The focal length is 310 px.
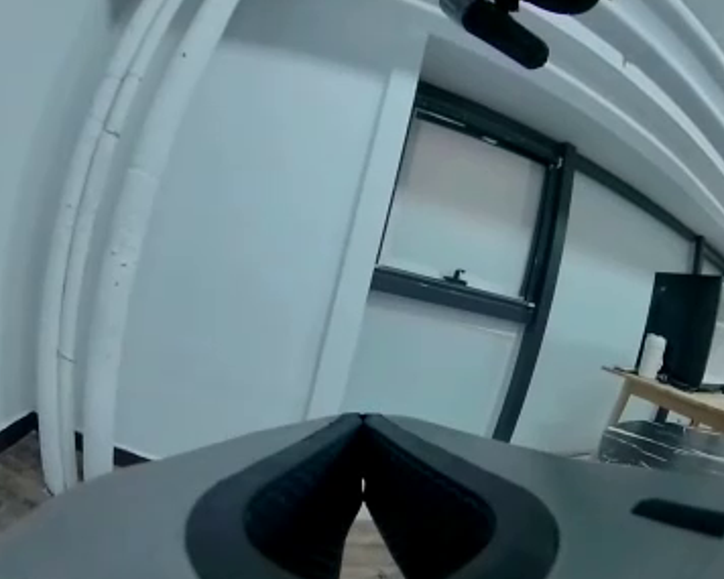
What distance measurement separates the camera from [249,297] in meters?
0.881

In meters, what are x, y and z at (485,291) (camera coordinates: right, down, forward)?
(0.556, 0.014, 1.335)

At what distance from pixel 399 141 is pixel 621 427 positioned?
38.34 inches

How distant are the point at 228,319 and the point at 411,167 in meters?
0.956

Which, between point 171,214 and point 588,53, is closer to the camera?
point 171,214

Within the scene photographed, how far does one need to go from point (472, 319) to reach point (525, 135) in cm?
93.9

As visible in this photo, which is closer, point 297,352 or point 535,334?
point 297,352

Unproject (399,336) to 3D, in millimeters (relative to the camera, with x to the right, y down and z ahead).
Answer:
(162, 203, 1317)

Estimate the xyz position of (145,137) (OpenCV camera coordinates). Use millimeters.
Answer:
(-503, -347, 569)

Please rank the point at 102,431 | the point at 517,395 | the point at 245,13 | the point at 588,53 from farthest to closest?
the point at 517,395 → the point at 588,53 → the point at 245,13 → the point at 102,431

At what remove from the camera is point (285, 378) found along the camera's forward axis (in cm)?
93.1

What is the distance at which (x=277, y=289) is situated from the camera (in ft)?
2.932

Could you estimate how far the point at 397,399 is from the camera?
53.26 inches

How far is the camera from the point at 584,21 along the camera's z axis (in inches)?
28.21

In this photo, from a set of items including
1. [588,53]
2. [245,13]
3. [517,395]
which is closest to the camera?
[245,13]

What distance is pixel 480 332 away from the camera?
1385 millimetres

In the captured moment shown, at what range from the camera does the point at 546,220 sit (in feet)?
4.474

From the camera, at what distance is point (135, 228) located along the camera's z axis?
603 millimetres

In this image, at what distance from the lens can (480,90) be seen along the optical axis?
112.6cm

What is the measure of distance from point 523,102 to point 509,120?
0.490 feet

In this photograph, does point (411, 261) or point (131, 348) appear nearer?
point (131, 348)

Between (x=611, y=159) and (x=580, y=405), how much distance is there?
4.591ft

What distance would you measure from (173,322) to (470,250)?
1.214 meters
